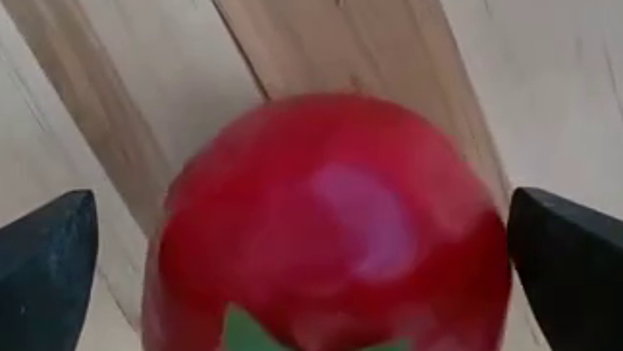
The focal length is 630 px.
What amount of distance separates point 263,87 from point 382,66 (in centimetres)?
2.7

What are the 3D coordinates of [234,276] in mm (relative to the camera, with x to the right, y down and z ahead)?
(-12, 15, 94)

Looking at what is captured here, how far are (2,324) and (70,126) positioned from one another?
0.270 ft

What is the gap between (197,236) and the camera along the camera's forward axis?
9.7cm

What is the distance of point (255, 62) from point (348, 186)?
0.171 feet

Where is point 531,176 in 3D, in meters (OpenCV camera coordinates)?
(0.050, 0.000, 0.148)

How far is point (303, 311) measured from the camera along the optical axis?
0.303ft

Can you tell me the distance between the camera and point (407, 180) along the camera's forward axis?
0.099 m

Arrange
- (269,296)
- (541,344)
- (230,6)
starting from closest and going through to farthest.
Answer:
1. (269,296)
2. (230,6)
3. (541,344)

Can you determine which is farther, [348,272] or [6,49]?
[6,49]

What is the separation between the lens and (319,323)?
0.093 m

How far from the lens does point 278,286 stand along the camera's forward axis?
0.093 metres

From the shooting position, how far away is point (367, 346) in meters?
0.094

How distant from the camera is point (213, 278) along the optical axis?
95 mm

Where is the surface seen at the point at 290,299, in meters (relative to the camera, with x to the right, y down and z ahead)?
(-0.003, 0.018, 0.092)

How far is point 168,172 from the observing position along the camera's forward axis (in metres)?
0.150

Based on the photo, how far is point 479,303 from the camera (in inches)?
4.06

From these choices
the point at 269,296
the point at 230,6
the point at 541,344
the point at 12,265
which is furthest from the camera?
the point at 541,344

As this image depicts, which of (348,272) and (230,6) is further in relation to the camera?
(230,6)

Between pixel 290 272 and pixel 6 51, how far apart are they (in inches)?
3.58

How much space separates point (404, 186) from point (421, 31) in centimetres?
4.8

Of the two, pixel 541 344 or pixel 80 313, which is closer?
pixel 80 313
